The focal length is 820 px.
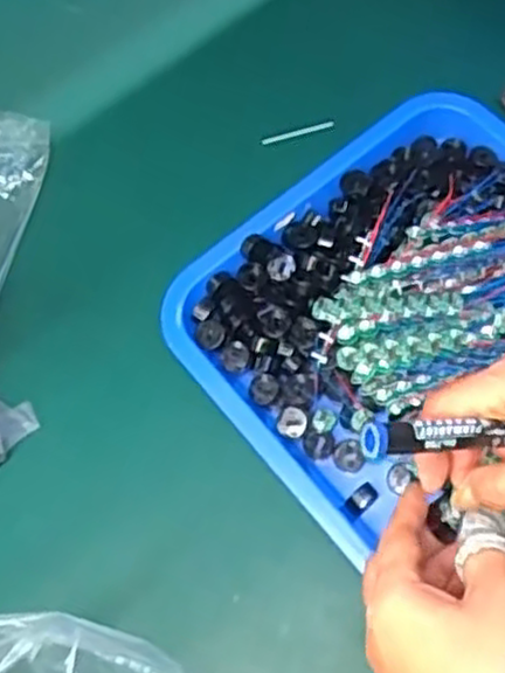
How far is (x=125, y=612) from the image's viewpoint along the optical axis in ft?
1.95

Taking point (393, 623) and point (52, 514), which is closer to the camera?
point (393, 623)

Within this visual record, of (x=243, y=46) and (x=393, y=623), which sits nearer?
(x=393, y=623)

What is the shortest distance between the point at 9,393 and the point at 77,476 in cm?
7.7

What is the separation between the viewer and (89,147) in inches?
26.66

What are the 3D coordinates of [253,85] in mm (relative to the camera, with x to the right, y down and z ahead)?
(0, -219, 701)

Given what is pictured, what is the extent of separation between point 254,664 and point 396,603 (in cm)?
21.9

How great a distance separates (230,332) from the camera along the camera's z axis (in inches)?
22.76

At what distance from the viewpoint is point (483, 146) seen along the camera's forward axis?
61.2 cm

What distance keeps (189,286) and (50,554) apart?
203 mm

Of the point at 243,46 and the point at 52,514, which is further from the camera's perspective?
the point at 243,46

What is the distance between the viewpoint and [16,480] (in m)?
0.61

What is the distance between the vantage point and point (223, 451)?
0.66 meters

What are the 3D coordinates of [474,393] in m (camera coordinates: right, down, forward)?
(0.102, 0.026, 0.374)

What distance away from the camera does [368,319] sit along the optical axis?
0.52m

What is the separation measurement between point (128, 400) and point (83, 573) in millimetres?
126

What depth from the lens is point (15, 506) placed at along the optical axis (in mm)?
604

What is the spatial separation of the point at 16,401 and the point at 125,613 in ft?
0.54

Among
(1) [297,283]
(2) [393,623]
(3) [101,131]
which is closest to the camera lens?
(2) [393,623]

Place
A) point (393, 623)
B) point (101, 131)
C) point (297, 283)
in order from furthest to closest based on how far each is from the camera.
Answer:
1. point (101, 131)
2. point (297, 283)
3. point (393, 623)

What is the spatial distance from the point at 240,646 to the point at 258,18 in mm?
483

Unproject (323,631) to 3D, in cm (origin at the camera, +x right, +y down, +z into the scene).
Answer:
(4.6, 18.0, 53.2)

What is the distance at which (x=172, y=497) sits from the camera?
0.64m
